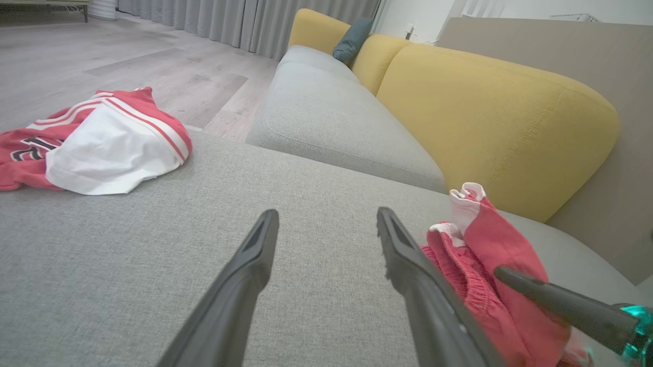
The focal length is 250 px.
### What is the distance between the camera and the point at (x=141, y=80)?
56in

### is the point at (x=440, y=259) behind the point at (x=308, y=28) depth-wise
nope

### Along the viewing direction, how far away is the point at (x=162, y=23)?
119in

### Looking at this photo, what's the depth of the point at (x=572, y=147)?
23in

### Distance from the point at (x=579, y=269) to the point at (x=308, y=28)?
110in

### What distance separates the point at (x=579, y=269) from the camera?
16in

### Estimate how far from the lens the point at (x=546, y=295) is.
7in

